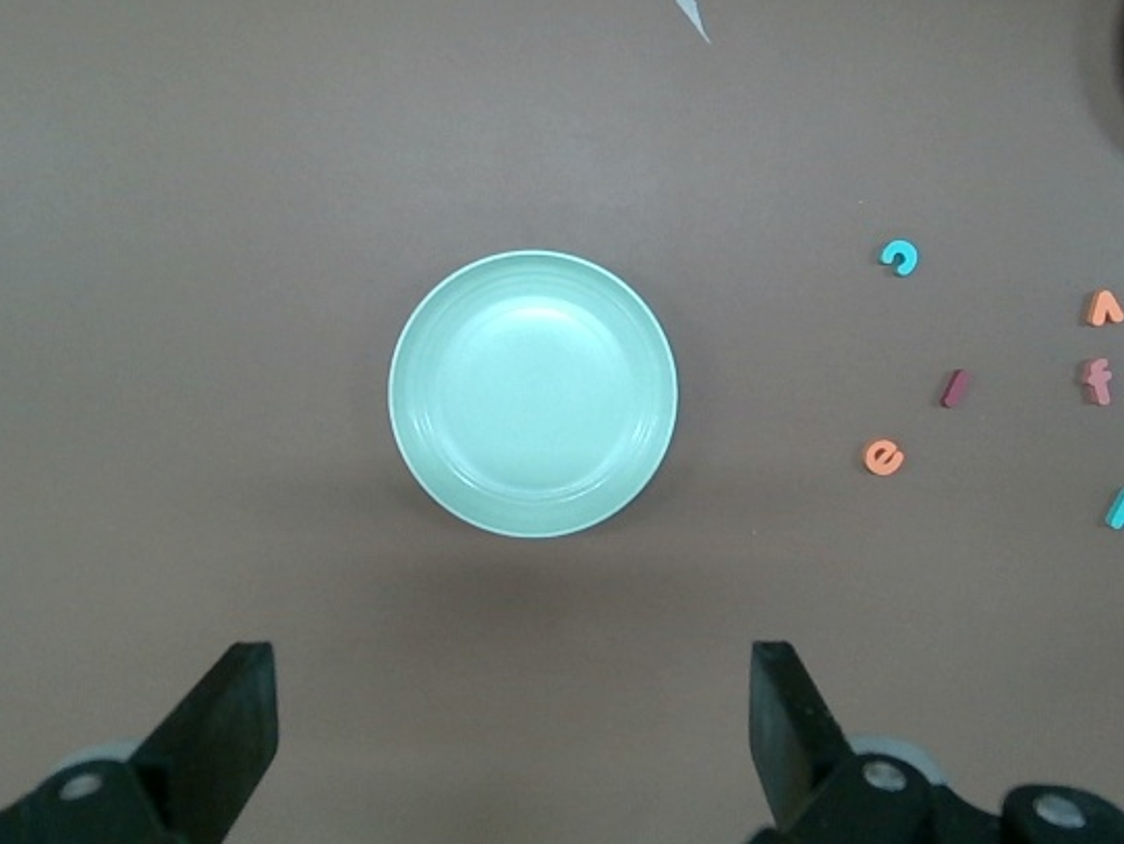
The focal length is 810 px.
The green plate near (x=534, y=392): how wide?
Roughly 19.7 centimeters.
